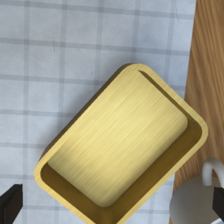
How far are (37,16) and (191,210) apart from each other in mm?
243

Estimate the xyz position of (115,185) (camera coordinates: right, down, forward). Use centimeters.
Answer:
(0.3, 8.2, 30.0)

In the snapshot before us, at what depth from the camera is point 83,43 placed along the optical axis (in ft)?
0.891

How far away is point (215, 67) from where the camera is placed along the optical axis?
28.7 cm

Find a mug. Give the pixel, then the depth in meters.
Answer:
[200, 213], 0.253 meters

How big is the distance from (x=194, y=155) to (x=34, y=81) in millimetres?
191

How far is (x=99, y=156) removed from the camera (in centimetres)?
29.2

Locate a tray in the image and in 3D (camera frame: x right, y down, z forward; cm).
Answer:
(120,148), at (0.9, 3.9, 29.2)

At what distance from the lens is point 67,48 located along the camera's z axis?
0.890 ft

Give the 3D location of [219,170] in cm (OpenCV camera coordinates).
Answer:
(9.7, 5.3, 24.7)

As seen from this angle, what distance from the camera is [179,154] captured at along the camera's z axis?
26.5cm

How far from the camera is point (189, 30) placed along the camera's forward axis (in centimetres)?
27.7

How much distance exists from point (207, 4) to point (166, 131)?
0.137m

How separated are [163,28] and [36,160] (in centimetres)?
19.3

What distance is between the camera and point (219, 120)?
0.299 metres

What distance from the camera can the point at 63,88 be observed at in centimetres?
27.8
